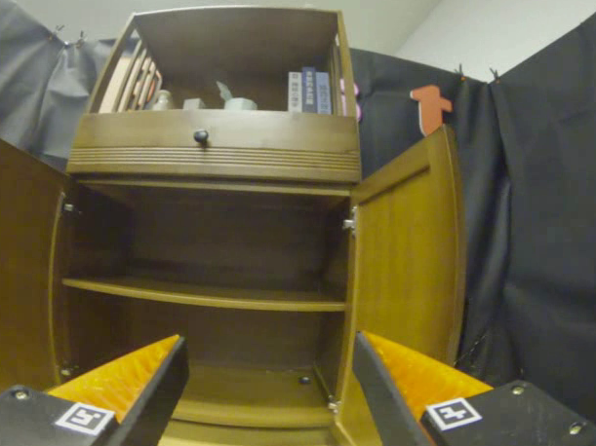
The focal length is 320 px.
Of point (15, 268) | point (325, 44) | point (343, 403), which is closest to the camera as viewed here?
point (15, 268)

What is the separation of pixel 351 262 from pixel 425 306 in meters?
0.252

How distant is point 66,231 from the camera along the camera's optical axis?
49.0 centimetres

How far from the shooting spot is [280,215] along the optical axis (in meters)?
0.873

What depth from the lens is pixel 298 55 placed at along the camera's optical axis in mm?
862

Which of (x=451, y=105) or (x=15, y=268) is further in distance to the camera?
(x=451, y=105)

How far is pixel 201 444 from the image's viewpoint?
0.442 meters

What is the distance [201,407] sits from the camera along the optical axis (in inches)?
20.11

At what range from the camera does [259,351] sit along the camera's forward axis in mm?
835

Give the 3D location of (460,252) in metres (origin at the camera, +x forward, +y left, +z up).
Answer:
(0.257, -0.149, -0.032)

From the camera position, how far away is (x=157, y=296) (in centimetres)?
48.7

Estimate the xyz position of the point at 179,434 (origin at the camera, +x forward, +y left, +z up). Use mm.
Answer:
(461, 223, -496)

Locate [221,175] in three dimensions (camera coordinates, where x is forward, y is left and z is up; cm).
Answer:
(52.6, 13.2, 9.4)

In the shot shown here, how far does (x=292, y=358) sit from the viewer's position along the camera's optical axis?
846 millimetres

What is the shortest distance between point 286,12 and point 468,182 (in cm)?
90.2

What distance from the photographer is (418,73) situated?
113.8 cm

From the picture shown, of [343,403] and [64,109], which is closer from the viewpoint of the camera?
[343,403]

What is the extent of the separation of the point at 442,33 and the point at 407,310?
241.7 centimetres

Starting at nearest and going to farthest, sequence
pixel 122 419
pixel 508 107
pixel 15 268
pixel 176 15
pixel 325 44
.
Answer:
pixel 122 419 → pixel 15 268 → pixel 176 15 → pixel 325 44 → pixel 508 107

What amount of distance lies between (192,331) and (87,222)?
0.459 m

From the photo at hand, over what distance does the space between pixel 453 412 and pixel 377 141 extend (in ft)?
3.528

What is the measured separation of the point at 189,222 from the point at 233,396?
1.756 ft

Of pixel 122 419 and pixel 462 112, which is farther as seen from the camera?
pixel 462 112
